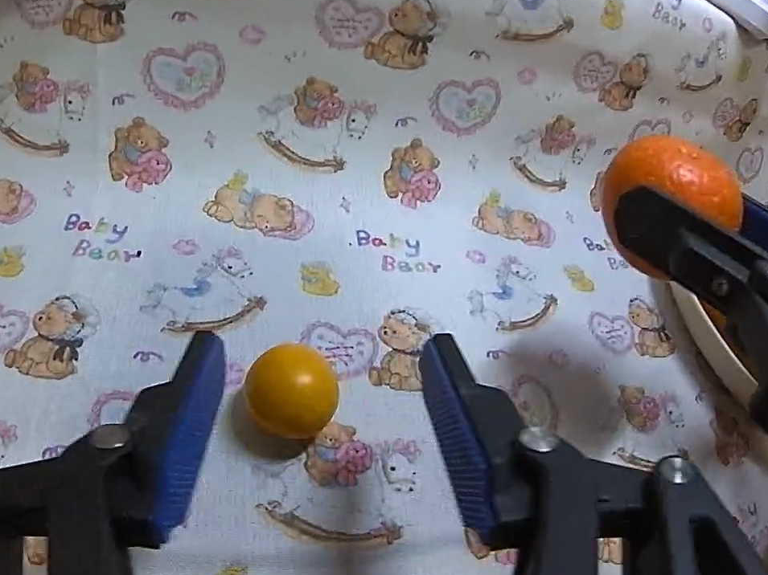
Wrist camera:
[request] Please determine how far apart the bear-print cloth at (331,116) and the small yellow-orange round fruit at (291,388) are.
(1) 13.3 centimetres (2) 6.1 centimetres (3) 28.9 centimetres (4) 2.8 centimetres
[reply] 1
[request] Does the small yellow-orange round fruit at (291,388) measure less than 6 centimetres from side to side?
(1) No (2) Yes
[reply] 2
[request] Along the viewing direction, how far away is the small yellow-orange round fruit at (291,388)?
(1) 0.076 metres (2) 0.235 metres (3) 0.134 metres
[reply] 3
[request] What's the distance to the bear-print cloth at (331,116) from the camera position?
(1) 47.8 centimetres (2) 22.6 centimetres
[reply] 2
